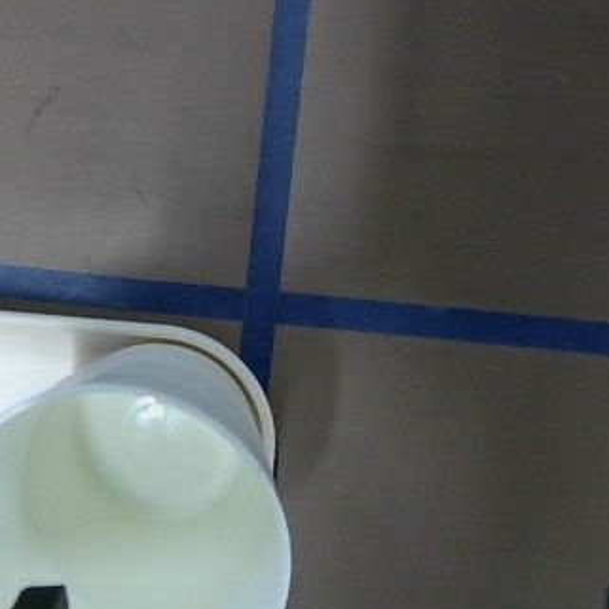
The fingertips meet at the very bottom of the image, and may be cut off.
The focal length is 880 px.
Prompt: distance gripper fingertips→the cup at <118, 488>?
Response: 12.8 cm.

